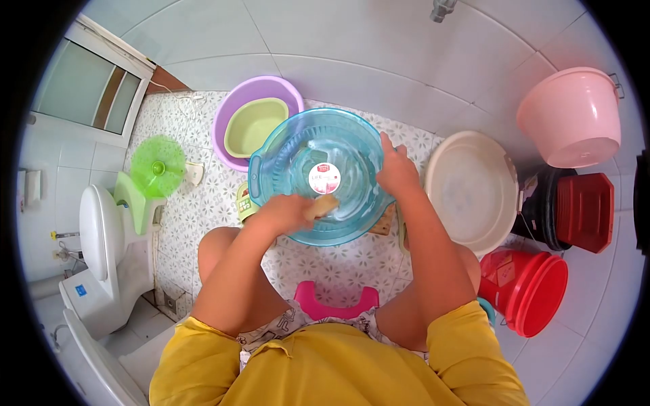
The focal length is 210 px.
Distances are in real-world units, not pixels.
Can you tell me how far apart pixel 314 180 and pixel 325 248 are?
1.159ft

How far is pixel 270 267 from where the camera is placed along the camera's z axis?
0.789 metres

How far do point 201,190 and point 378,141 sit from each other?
82.1 cm

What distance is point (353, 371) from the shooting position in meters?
0.190

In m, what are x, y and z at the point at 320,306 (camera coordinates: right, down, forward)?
(-0.047, 0.336, 0.618)

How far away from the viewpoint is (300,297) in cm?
67.6

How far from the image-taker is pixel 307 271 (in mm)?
794

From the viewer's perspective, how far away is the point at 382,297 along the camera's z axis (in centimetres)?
78.8

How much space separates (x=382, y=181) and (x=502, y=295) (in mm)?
710

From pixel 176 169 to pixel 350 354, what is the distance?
0.921m

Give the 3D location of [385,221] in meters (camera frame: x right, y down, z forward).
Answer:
(0.128, 0.047, 0.521)

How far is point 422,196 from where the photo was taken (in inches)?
11.69

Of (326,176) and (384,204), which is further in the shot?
(326,176)

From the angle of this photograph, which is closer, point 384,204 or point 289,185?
point 384,204

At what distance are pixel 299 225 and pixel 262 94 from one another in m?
0.589

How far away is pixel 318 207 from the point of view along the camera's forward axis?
0.430 m

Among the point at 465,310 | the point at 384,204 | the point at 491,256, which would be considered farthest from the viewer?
the point at 491,256

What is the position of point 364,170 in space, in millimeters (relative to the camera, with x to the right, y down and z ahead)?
(75, -83, 519)

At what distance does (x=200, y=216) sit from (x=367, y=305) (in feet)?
2.681

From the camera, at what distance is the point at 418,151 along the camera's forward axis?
767mm

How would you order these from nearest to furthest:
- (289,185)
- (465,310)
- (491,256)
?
(465,310)
(289,185)
(491,256)

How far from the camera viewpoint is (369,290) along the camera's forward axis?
75.3cm
